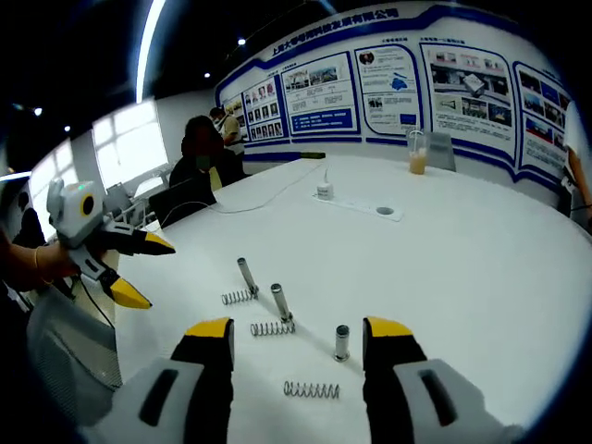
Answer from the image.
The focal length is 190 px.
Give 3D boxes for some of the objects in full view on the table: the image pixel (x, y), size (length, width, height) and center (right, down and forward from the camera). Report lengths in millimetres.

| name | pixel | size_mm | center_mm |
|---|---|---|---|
| silver metal cylinder | [342, 332] | [14, 10, 58] | [42, 114, 149] |
| silver metal cylinder | [277, 289] | [12, 10, 58] | [-15, 94, 205] |

